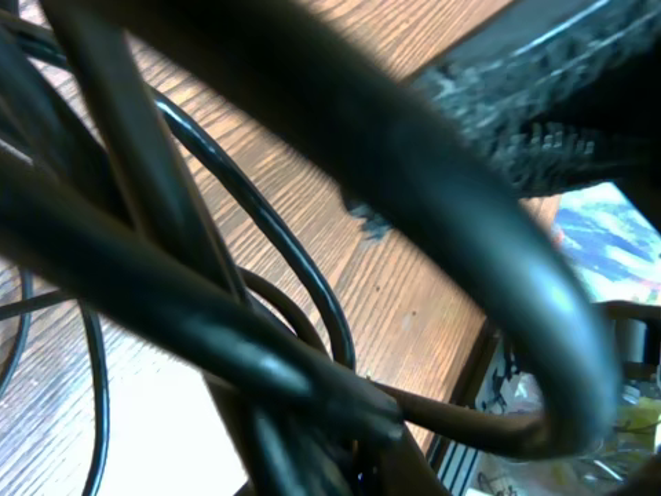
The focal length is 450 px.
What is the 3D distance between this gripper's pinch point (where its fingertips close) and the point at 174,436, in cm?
18.9

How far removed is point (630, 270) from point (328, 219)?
3.228 feet

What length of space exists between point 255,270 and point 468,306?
265mm

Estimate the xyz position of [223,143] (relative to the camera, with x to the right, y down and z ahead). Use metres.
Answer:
(-0.063, -0.062, 0.271)

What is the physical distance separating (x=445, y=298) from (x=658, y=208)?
1.153ft

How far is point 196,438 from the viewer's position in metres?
0.26

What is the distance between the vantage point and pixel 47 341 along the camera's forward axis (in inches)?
8.19

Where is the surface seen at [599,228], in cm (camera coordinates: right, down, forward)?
(61.4, -4.6, 98.5)

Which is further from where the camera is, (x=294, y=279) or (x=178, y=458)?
(x=294, y=279)

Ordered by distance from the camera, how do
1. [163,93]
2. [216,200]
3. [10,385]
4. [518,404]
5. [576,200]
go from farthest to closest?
[576,200], [518,404], [216,200], [163,93], [10,385]

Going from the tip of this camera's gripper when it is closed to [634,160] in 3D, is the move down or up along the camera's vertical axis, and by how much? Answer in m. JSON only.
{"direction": "up", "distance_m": 0.051}

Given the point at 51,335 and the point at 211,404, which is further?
the point at 211,404

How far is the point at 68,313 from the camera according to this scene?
21.4 centimetres

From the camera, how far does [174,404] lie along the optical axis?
248 mm

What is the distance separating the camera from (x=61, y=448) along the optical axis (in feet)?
0.69

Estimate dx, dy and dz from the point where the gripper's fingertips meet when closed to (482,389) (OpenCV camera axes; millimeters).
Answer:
(143, 103, 330)

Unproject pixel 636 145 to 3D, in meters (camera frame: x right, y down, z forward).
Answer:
(0.057, -0.019, 0.079)

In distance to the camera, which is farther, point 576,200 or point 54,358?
point 576,200

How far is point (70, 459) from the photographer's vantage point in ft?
0.70

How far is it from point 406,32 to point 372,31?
1.97 inches

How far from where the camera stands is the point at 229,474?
0.27 meters

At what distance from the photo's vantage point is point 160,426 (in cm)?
24.2

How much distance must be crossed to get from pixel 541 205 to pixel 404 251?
31.5cm

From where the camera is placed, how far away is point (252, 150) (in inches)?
11.20

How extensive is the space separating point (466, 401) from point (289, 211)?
265 millimetres

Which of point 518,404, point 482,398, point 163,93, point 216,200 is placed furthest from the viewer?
point 518,404

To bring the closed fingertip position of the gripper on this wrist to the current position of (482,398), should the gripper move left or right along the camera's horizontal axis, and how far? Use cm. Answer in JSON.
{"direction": "right", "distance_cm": 14.3}
